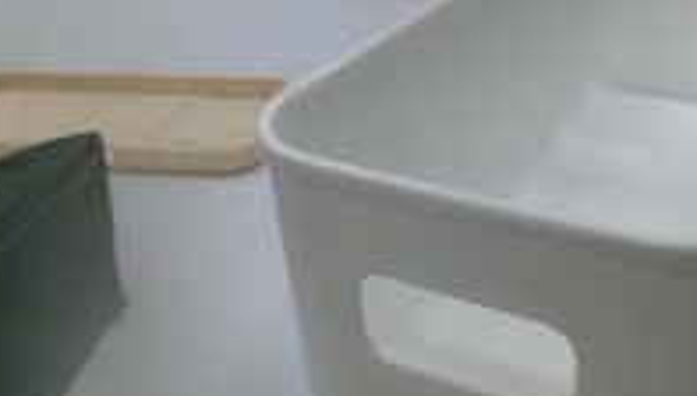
Comparing pixel x=160, y=136 and pixel x=30, y=47, the more distant object is pixel x=30, y=47.
For pixel x=613, y=143 versus pixel x=185, y=72, the deeper object is pixel x=185, y=72.
Pixel x=274, y=288 is at a depth of 0.262 meters.
The distance from the camera to pixel x=613, y=111 is 0.354 meters.
distance from pixel x=564, y=365 to pixel x=613, y=143 is roughly 0.140 meters
The camera is separated from pixel x=564, y=365 by 0.222 meters.
